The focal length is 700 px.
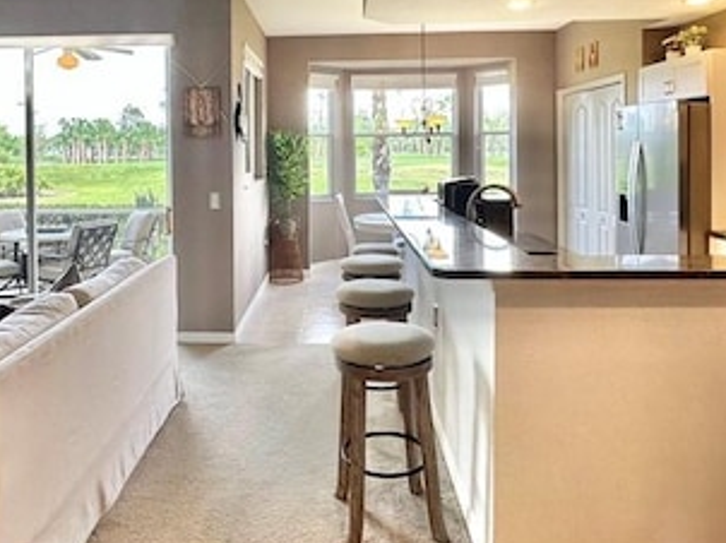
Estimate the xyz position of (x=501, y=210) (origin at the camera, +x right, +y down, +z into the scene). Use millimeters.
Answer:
(792, -385, 4168)

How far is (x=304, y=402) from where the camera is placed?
4025 mm

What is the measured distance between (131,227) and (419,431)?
11.5ft

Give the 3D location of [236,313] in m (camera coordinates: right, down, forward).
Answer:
(-0.96, 0.28, 5.26)

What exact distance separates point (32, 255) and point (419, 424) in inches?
160

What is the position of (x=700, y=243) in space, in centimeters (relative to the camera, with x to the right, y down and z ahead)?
(211, -22, 466)

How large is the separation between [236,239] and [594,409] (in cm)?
333

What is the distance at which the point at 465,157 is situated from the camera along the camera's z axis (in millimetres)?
8420

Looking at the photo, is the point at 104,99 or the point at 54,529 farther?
the point at 104,99

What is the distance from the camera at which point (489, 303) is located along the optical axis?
94.6 inches

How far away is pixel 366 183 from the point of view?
8.56 metres

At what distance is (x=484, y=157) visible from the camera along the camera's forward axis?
8.30 meters

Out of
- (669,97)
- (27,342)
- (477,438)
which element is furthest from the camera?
(669,97)

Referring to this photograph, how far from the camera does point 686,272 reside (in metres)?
2.29

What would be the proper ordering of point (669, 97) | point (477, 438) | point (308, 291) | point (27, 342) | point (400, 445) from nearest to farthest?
1. point (27, 342)
2. point (477, 438)
3. point (400, 445)
4. point (669, 97)
5. point (308, 291)

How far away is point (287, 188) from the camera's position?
7524mm

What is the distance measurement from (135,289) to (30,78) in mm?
2918

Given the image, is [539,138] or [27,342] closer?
[27,342]

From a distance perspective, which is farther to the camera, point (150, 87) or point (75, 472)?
point (150, 87)

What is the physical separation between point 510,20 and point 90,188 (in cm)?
352

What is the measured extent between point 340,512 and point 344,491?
126mm

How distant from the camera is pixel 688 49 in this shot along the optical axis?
4.79 meters

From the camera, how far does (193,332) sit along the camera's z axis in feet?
17.0
